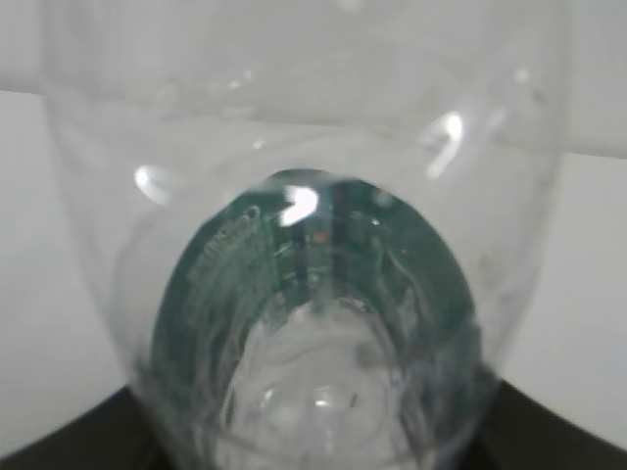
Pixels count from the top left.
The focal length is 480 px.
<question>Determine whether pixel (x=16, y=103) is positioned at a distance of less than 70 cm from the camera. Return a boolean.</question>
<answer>true</answer>
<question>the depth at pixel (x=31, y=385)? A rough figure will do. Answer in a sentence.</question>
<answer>The distance from the camera to pixel (x=31, y=385) is 23 cm.</answer>
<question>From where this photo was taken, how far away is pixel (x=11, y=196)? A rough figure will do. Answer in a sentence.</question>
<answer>Seen from the camera, pixel (x=11, y=196) lies at a depth of 35 cm.</answer>
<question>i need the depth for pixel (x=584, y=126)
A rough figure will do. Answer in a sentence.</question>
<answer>Pixel (x=584, y=126) lies at roughly 41 cm from the camera.</answer>
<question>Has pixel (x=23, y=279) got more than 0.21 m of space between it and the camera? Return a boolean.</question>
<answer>true</answer>
